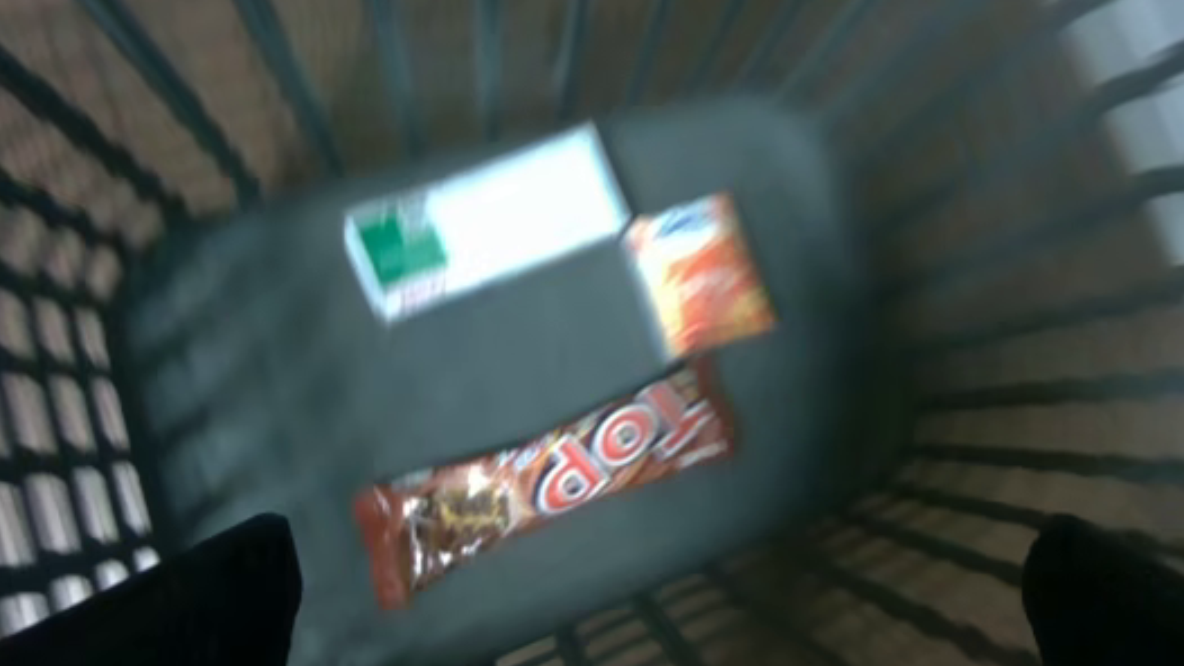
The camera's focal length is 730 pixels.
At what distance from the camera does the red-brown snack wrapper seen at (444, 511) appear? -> The red-brown snack wrapper seen at (444, 511) sits about 0.33 m away.
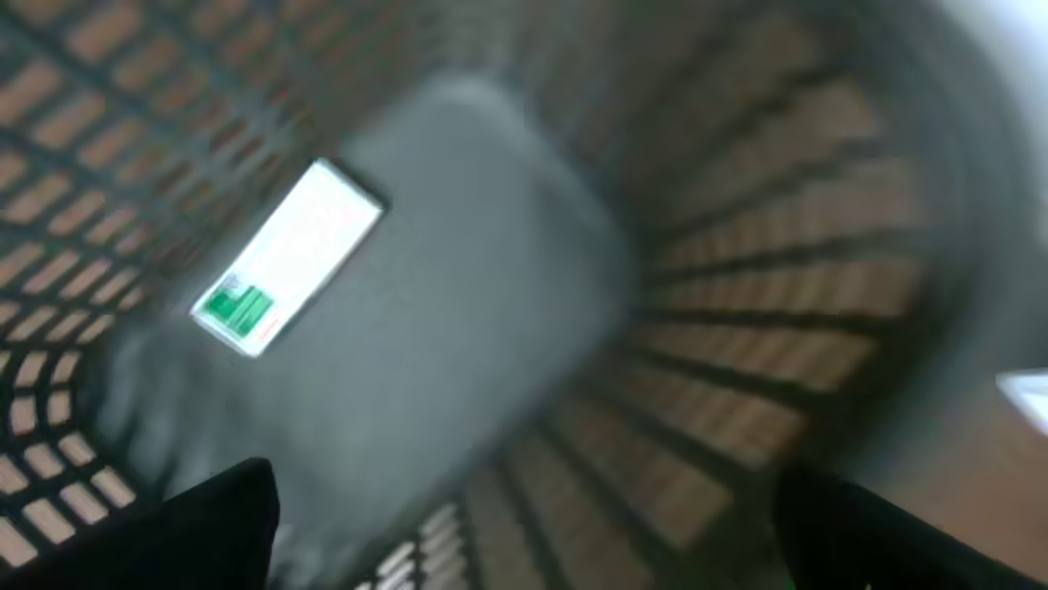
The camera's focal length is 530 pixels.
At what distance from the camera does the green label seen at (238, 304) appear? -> The green label seen at (238, 304) sits about 0.36 m away.
